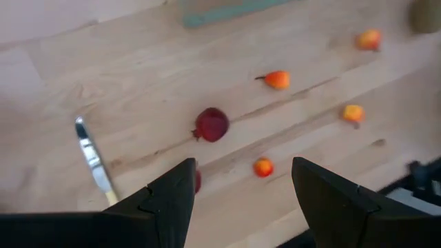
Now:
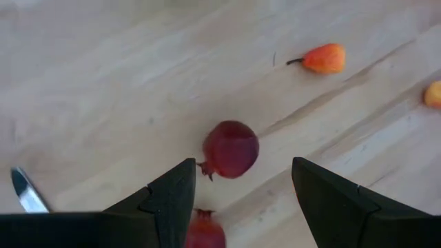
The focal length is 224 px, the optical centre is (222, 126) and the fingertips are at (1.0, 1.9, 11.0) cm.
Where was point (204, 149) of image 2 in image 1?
[196, 122]
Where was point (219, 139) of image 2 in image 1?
[205, 117]
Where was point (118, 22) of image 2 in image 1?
[155, 38]
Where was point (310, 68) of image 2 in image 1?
[269, 84]
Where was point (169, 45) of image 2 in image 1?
[183, 56]
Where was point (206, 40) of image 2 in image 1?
[207, 57]
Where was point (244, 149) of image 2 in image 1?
[220, 125]
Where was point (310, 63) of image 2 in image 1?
[268, 80]
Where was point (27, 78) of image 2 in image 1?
[94, 62]
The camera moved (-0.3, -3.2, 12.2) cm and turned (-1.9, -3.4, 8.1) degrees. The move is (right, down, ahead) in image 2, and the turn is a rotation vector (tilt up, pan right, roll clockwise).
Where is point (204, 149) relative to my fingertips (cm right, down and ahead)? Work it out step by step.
Same point in image 1: (196, 122)
Lens distortion: small
Without the rotation = (196, 122) rotated by (1.9, 3.4, -8.1) degrees = (209, 117)
Shift in y = 117 - 149 = -32 px
Pixels from centre = 117 - 126 = -9 px
Depth = (focal length · move down - pixels from centre · move ahead) / shift = (224 · (-3.2) - (-9) · 12.2) / (-32) = (-716.8 - (-109.8)) / (-32) = -607 / (-32) = 19.0 cm
Right of the camera = (x - centre x) · depth / focal length = (204 - 222) · 19.0 / 224 = -1.5 cm
Down from the camera = (y - centre y) · depth / focal length = (149 - 126) · 19.0 / 224 = 2.0 cm
Offset = (right, down, depth) - fingertips = (-1.5, 2.0, 19.0) - (1.0, 1.9, 11.0) = (-2.5, 0.1, 8.0) cm
Between the fingers? no
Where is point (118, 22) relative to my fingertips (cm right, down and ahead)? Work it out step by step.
Same point in image 1: (155, 38)
Lens distortion: small
Without the rotation = (155, 38) rotated by (1.9, 3.4, -8.1) degrees = (156, 40)
Shift in x = 156 - 118 = 38 px
Pixels from centre = 156 - 222 = -66 px
Depth = (focal length · move right - pixels from centre · move ahead) / shift = (224 · (-0.3) - (-66) · 12.2) / 38 = (-67.2 - (-805.2)) / 38 = 738 / 38 = 19.4 cm
Right of the camera = (x - centre x) · depth / focal length = (118 - 222) · 19.4 / 224 = -9.0 cm
Down from the camera = (y - centre y) · depth / focal length = (22 - 126) · 19.4 / 224 = -9.0 cm
Offset = (right, down, depth) - fingertips = (-9.0, -9.0, 19.4) - (1.0, 1.9, 11.0) = (-10.0, -10.9, 8.4) cm
Between the fingers? no
